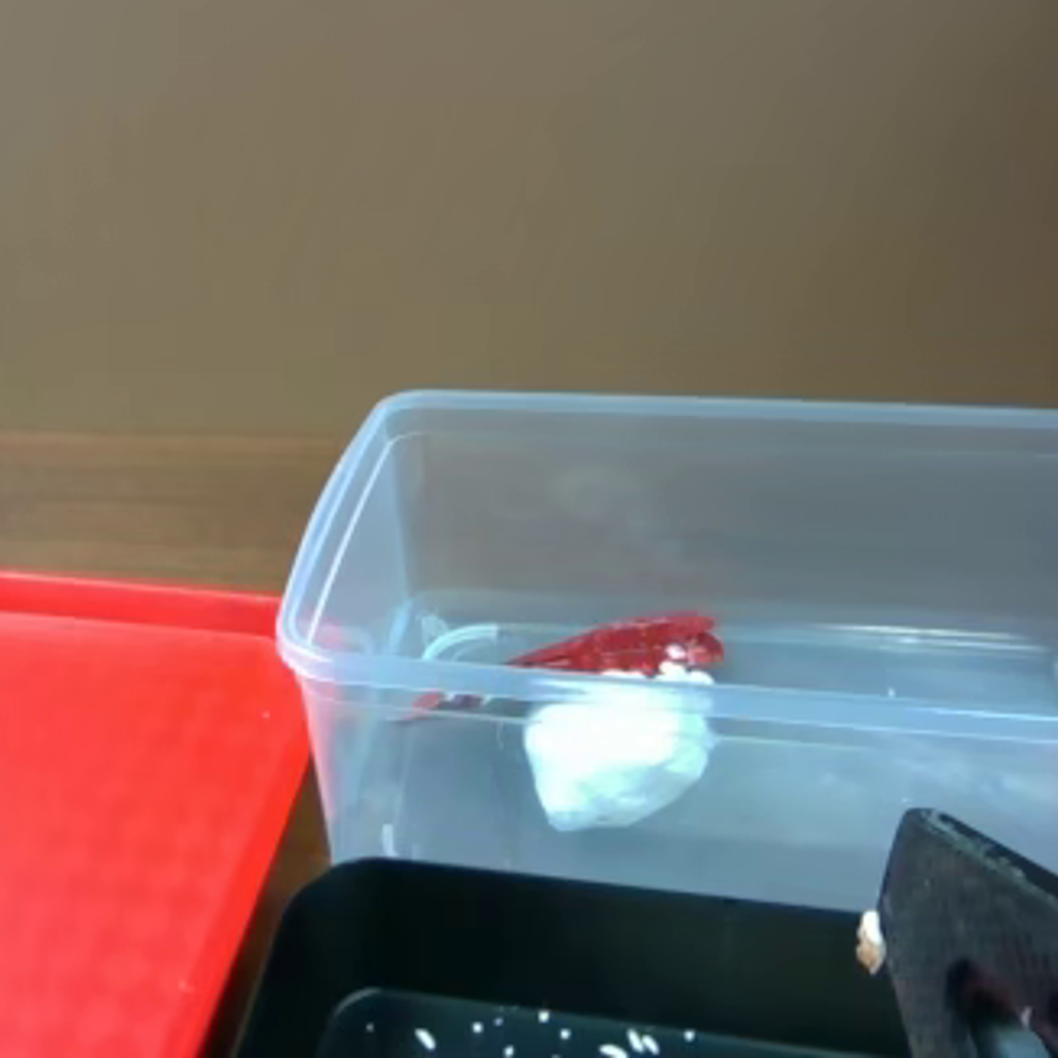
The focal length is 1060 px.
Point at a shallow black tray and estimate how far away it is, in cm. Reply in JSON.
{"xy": [439, 949], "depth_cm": 28.6}
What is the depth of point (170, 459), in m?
0.623
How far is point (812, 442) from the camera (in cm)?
38.9
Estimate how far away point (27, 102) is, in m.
0.587
